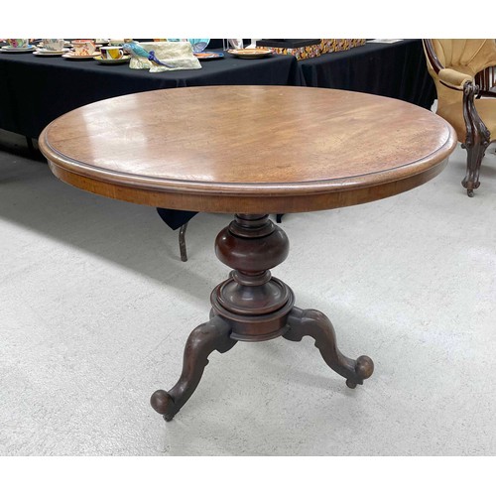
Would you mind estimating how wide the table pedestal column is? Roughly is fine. 0.6 metres
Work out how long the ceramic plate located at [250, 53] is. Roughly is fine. 0.2 metres
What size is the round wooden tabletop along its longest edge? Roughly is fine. 1.1 metres
